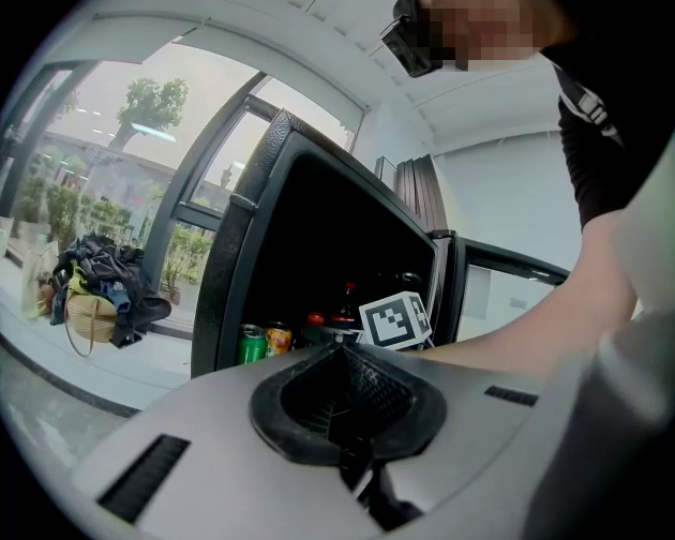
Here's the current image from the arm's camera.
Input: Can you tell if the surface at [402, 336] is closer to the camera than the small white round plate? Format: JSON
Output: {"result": null}
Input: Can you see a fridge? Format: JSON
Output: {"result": true}
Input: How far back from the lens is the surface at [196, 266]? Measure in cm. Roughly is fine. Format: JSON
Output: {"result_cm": 70}
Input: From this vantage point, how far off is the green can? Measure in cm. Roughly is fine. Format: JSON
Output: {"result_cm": 22}
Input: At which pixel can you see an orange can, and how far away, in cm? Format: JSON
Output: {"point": [280, 339], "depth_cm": 29}
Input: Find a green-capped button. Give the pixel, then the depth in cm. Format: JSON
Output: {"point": null, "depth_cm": null}
